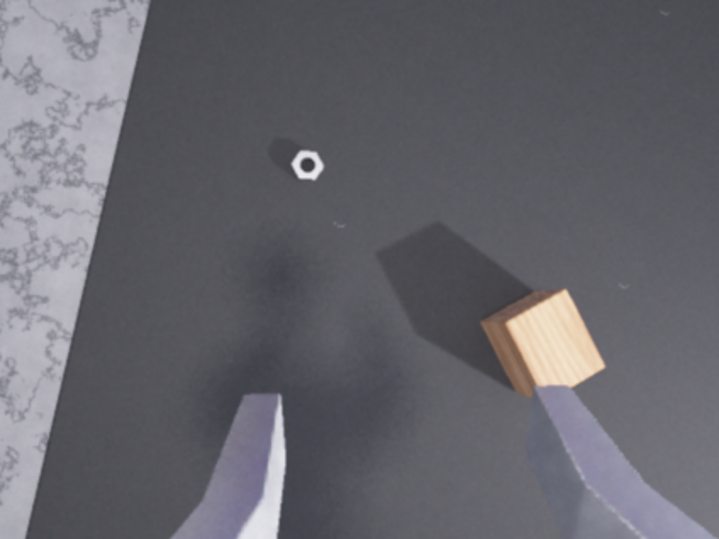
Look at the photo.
If I'm looking through this camera, how far away is the nut near [307, 158]? Reply in plain English. The scene depth at the nut near [307, 158] is 0.363 m.
How much distance separates the camera from point [680, 319]? Reply in plain English. The scene depth at point [680, 319] is 0.396 m.
distance from camera to the block near [543, 341]? Reply in plain English. The picture puts the block near [543, 341] at a depth of 0.336 m.
What distance is point [33, 161] from the camera at? Reply in plain English. Looking through the camera, point [33, 161] is about 0.959 m away.
Guess how far point [72, 258] is from the lens. Reply in plain English. Looking through the camera, point [72, 258] is about 0.956 m away.
does the camera sit more than 0.63 m from point [465, 165] Nope
What depth does the camera see point [502, 373] at? Reply in plain English. From the lens, point [502, 373] is about 0.375 m away.
Tell me how far into the scene point [499, 39] sits, measured from the camera. Reply in plain English. Point [499, 39] sits 0.392 m from the camera.
